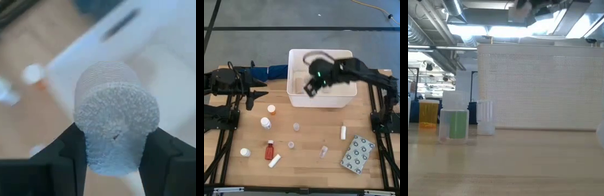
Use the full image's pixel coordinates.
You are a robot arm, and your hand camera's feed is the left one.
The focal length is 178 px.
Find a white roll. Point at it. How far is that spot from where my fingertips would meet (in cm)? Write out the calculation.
Where the fingertips would meet: at (106, 128), depth ≈ 10.9 cm
White roll: at (116, 116), depth ≈ 8.3 cm
Ahead = object depth − fingertip depth = 8.3 − 10.9 = -2.6 cm
Right of the fingertips ≈ 0.2 cm
Down from the fingertips ≈ -1.0 cm
Distance = √(ahead² + right² + down²) = √((-2.6)² + 0.2² + (-1.0)²) = 2.8 cm
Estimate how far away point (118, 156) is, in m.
0.089
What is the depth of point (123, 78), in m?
0.087
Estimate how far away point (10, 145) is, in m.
0.425
